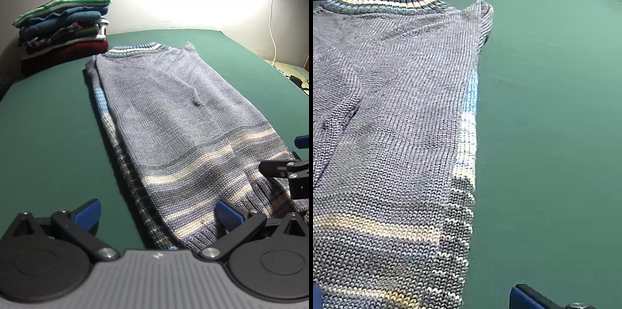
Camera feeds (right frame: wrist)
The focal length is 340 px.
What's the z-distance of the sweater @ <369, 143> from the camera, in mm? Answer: Approximately 206 millimeters
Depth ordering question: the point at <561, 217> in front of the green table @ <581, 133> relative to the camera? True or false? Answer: True
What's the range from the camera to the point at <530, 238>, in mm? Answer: Approximately 194 millimeters
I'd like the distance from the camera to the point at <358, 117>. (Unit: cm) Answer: Approximately 23.1 centimeters
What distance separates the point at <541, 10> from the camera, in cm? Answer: Approximately 48.3 centimeters
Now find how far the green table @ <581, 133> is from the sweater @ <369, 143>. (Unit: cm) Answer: Approximately 16.8 centimeters
